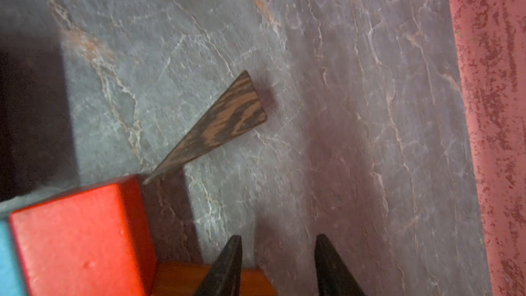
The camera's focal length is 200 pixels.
Relative to where the gripper currently aims, the orange wedge at pixel (178,284) lies 4 cm left and 1 cm down.
